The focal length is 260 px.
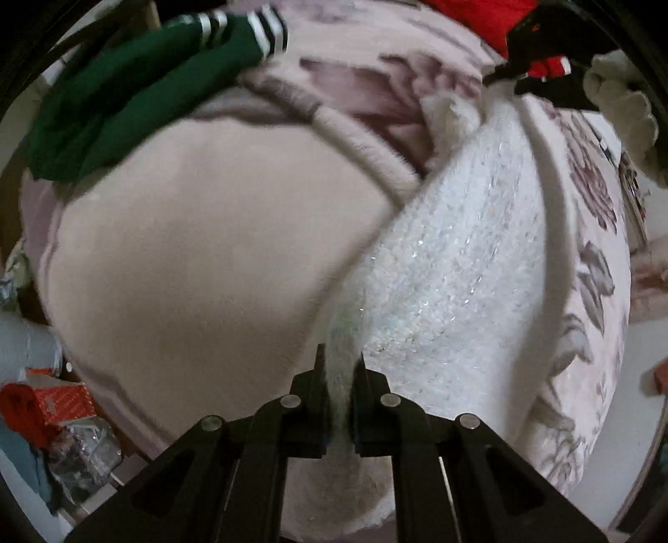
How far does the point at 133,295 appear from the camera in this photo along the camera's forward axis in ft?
0.648

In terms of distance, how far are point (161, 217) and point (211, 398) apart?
0.610 ft

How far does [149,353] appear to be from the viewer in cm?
19.2

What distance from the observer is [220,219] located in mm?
223

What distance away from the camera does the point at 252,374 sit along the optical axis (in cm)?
20.6

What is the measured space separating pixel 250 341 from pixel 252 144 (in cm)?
20.6

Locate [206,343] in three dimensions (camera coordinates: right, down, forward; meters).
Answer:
(-0.114, 0.053, 0.204)

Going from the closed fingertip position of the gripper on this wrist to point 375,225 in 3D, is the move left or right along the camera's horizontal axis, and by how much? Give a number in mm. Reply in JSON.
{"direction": "right", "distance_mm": 39}

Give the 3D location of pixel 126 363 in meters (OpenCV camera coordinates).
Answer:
(-0.211, 0.080, 0.185)

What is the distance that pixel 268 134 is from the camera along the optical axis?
245mm

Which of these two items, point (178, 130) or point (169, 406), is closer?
point (169, 406)

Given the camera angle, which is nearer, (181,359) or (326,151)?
(181,359)

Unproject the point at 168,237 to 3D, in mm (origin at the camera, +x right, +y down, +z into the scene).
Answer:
(-165, -46, 212)

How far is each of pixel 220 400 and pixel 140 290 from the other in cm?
13.3

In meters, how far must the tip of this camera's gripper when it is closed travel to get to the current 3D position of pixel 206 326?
0.137

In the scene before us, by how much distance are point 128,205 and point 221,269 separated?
0.150m

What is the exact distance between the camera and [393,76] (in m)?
0.288

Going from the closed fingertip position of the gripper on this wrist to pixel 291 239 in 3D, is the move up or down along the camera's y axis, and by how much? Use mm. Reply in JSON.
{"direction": "up", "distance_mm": 75}

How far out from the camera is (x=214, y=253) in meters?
0.218

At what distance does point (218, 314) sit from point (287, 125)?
0.715 ft

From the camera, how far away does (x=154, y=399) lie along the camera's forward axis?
0.609 ft

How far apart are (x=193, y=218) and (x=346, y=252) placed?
15.5 centimetres

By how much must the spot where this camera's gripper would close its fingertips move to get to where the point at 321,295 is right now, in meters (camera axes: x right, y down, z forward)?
(-0.011, -0.024, 0.095)

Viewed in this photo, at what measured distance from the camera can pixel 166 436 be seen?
0.179m

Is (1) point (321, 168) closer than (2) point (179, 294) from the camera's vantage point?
No
